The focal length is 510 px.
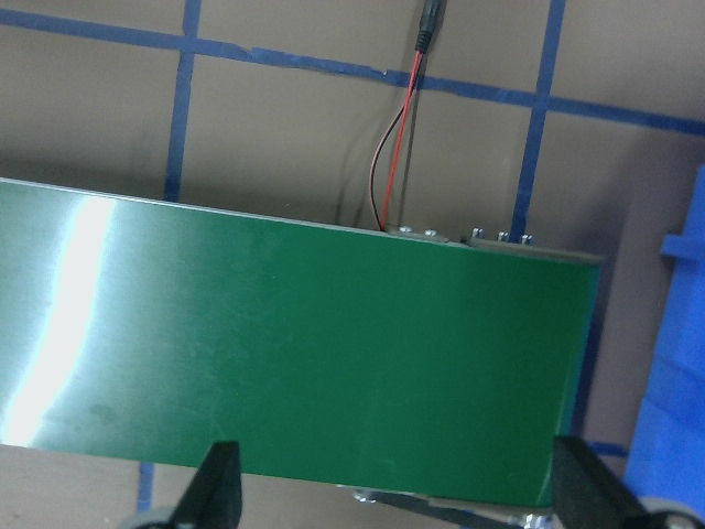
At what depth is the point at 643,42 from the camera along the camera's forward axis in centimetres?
34.1

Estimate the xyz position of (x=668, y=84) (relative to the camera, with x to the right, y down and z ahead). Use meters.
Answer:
(0.212, -0.122, 0.345)

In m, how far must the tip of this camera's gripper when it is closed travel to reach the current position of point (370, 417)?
0.139

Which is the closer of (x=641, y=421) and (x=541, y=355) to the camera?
(x=541, y=355)

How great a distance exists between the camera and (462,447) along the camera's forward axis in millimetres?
299

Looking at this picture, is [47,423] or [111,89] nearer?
[47,423]

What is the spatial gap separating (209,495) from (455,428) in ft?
0.680

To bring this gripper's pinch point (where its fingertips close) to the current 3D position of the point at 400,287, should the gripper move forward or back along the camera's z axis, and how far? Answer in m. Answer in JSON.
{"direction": "forward", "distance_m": 0.126}

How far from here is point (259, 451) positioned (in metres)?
0.295

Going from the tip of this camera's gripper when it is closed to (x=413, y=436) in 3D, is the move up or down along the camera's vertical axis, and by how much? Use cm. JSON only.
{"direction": "down", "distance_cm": 4.2}

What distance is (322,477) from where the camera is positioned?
298mm

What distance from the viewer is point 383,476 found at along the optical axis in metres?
0.299

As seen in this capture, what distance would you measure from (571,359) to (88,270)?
27.6 cm

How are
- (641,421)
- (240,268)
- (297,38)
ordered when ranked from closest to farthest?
(240,268) → (297,38) → (641,421)

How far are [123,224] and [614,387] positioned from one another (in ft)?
1.133

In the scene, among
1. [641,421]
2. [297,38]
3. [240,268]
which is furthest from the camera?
[641,421]

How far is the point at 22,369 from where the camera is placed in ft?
0.944

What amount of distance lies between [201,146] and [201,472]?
261 mm

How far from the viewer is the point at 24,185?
27.6 cm

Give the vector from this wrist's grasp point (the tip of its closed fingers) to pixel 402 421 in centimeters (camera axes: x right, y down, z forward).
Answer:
(1.6, 3.3, 13.6)

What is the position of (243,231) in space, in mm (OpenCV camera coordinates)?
(-61, -18, 281)

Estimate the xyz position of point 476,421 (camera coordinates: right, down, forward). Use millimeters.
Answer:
(71, 91, 297)

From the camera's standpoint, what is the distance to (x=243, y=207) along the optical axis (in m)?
0.349

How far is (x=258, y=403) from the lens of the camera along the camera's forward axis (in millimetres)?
293

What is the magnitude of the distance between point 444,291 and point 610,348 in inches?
6.39

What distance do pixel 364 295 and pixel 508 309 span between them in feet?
0.268
